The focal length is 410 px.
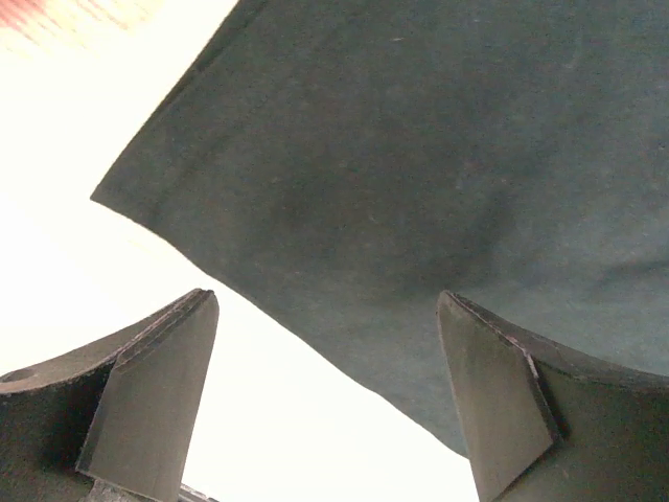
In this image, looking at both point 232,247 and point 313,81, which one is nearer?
point 313,81

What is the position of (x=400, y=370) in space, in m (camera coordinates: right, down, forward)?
(0.030, 0.054, 0.187)

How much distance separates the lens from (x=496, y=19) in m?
0.125

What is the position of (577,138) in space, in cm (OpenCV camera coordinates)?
(8.4, -4.0, 14.1)

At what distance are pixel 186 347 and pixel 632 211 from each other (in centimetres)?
16.4

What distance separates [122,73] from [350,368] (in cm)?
14.7

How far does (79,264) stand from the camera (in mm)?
166

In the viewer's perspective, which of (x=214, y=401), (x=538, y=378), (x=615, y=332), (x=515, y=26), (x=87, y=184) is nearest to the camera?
(x=538, y=378)

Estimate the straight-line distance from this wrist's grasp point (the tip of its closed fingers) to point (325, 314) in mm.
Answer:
27

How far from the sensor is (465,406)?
4.81 inches

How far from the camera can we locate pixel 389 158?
145mm

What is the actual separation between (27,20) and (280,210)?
3.87 inches

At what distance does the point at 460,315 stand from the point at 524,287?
0.055m

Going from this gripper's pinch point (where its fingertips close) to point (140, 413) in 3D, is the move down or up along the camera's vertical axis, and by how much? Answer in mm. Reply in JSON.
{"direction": "down", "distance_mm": 18}

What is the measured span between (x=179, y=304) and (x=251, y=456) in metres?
0.128

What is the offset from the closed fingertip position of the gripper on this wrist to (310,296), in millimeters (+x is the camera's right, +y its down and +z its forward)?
(-7, 0, 21)

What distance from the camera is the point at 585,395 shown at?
2.59 inches

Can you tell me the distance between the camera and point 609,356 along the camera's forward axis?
18.2 centimetres

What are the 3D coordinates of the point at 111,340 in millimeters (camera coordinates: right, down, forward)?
(-53, 21, 97)

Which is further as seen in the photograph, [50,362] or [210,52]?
[210,52]

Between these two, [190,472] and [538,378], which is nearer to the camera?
[538,378]

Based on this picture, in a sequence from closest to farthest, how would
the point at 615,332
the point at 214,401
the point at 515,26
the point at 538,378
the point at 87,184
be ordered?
1. the point at 538,378
2. the point at 515,26
3. the point at 87,184
4. the point at 615,332
5. the point at 214,401

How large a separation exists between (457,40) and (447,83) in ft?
0.042

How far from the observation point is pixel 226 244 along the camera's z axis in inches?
6.31

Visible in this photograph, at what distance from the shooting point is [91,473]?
2.87 inches

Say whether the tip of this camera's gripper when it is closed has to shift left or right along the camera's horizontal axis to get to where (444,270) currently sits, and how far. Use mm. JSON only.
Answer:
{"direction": "right", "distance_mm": 47}

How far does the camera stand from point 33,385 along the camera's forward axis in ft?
0.217
